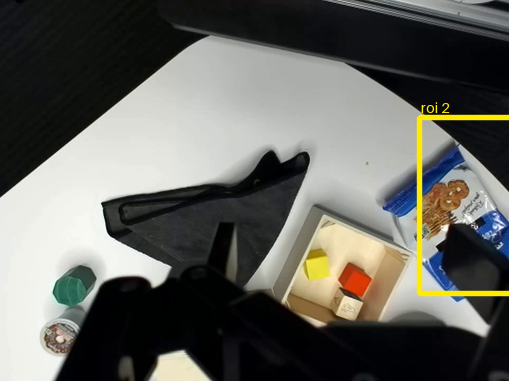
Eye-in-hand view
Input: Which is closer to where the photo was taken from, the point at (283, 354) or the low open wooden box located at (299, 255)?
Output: the point at (283, 354)
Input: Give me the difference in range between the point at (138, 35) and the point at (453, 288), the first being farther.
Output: 68.3 centimetres
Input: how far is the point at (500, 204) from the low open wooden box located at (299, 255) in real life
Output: 30.0 centimetres
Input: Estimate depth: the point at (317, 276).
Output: 51.5 centimetres
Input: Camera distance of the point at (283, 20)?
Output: 48.3 centimetres
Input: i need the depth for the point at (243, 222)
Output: 50.9 centimetres
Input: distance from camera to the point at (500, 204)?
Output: 54.0 centimetres
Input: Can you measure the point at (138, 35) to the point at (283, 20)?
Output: 87.3 centimetres
